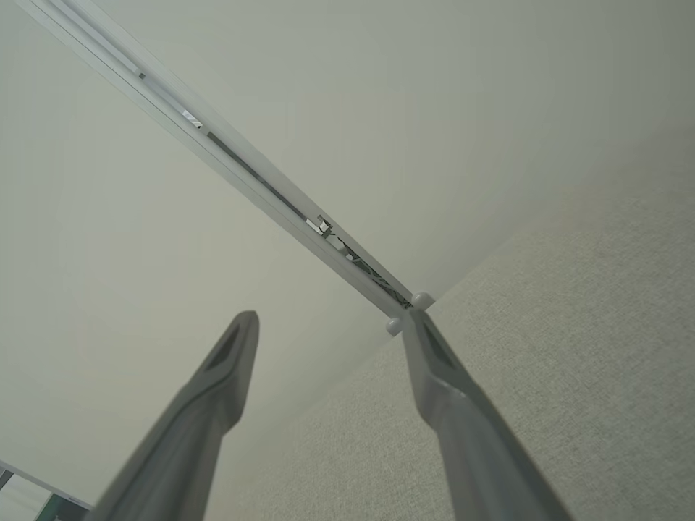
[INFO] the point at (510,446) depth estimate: 6 cm.
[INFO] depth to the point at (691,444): 17 cm.
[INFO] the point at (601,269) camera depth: 29 cm.
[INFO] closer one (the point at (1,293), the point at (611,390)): The point at (611,390).
